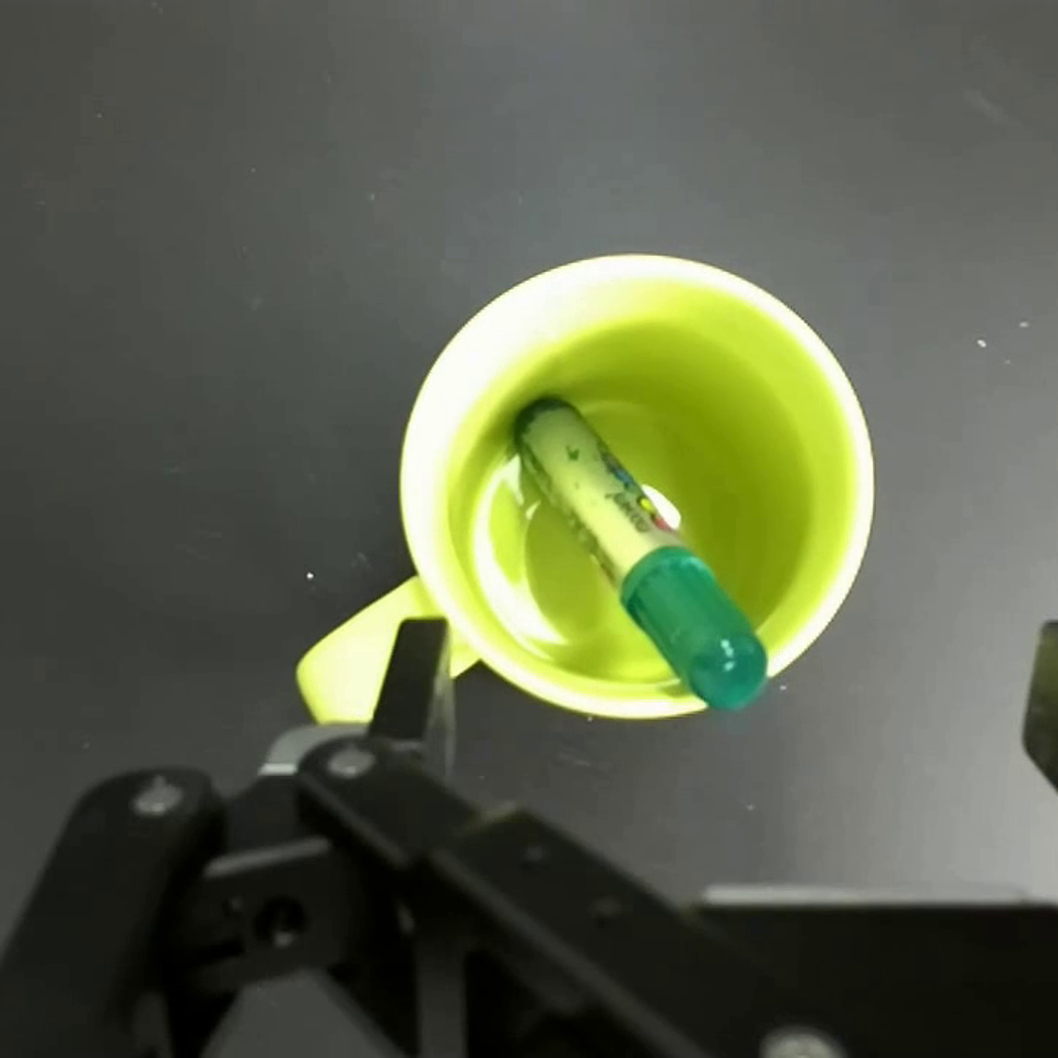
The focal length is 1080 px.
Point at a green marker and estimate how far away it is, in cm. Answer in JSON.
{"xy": [673, 597], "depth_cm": 19.2}
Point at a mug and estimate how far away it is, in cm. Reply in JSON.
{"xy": [698, 376], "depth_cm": 23.9}
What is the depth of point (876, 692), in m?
0.286
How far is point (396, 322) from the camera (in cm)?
29.9
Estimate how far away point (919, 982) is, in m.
0.087
